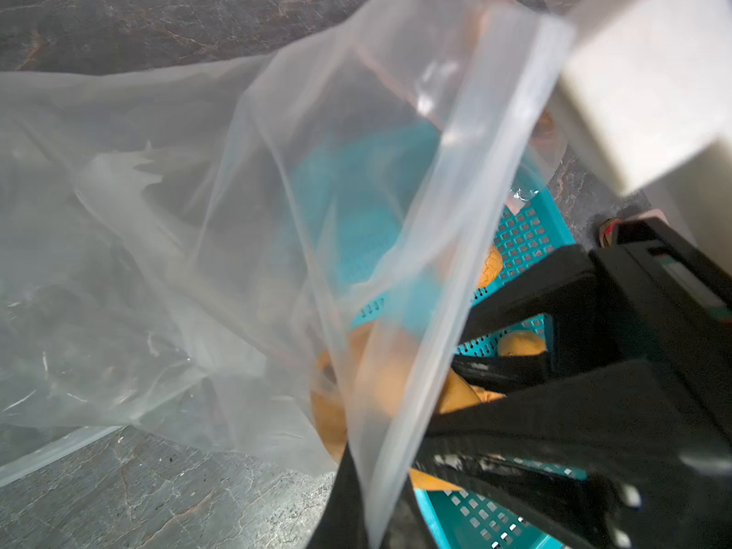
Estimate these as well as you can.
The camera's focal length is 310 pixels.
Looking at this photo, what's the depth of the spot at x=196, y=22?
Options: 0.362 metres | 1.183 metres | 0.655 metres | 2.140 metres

0.362 metres

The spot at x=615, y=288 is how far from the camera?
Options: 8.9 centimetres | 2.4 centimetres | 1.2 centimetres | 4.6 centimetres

8.9 centimetres

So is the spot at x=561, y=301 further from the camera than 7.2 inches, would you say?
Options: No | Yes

No

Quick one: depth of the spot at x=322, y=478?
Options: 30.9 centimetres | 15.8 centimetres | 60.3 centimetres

30.9 centimetres

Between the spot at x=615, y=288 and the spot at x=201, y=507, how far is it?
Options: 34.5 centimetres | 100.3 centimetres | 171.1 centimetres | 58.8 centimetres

34.5 centimetres

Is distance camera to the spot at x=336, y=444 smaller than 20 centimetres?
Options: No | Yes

Yes

